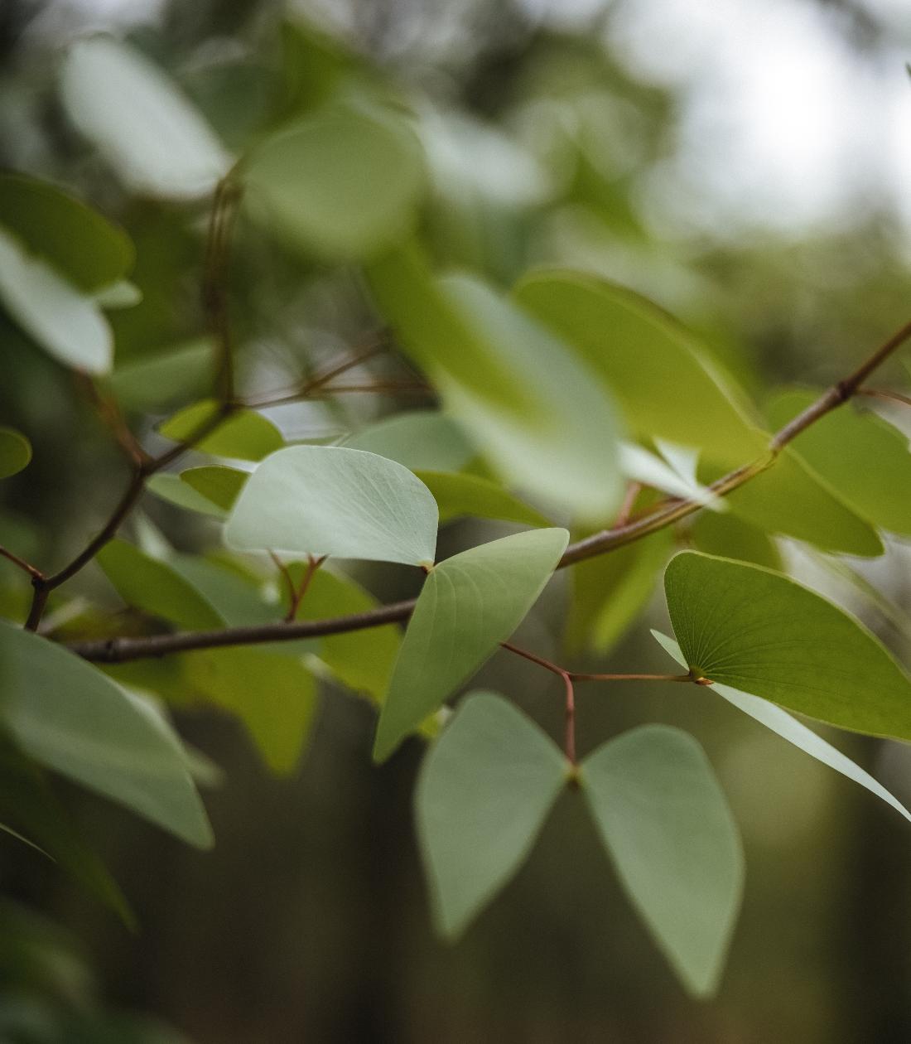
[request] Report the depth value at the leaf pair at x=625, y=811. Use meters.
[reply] 0.322m.
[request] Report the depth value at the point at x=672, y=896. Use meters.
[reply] 0.307m.
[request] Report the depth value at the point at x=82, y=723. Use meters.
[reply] 0.295m.
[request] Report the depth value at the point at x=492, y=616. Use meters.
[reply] 0.296m.
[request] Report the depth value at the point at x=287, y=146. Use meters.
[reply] 0.350m.
